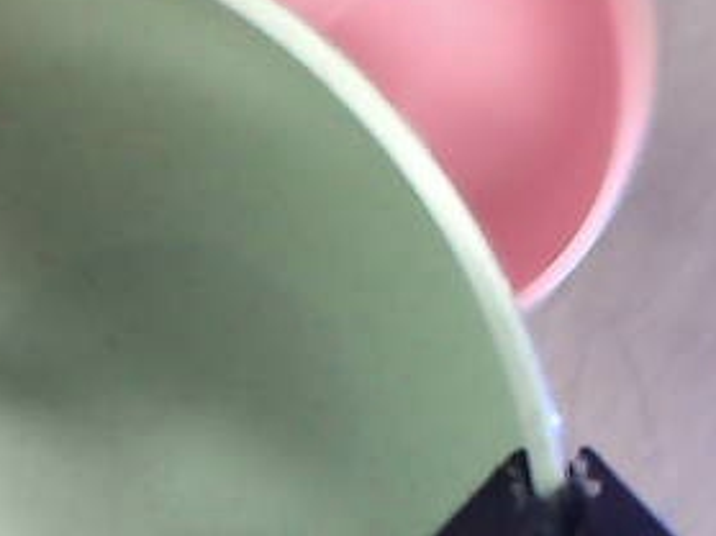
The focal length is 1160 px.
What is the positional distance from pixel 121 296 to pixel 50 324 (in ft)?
0.040

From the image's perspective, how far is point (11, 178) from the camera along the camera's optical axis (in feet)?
0.563

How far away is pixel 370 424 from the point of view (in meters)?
0.163

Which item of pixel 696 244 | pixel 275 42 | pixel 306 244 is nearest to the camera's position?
pixel 275 42

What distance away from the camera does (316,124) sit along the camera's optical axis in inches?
5.75

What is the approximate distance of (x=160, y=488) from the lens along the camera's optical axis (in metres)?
0.181

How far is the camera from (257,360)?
0.172 metres

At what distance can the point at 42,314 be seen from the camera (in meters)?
0.182

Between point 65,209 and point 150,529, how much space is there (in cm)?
4.9

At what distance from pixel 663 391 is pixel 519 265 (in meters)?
0.083

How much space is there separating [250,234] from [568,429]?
0.220 metres

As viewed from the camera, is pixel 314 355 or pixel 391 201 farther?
pixel 314 355

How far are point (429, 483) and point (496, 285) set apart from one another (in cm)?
4.6

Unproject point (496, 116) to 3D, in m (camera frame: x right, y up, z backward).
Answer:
(0.039, 0.044, -0.333)

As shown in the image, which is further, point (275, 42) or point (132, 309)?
point (132, 309)

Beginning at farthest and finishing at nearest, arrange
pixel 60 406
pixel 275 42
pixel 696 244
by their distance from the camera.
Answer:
pixel 696 244 > pixel 60 406 > pixel 275 42

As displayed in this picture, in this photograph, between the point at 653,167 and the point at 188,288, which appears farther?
the point at 653,167

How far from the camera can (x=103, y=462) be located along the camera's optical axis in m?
0.183

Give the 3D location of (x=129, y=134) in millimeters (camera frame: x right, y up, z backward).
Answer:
(-30, 18, -163)

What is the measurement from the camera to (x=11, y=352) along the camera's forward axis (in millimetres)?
184

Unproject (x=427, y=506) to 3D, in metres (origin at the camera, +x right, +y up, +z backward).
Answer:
(0.009, -0.032, -0.158)

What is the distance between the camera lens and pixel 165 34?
150 millimetres
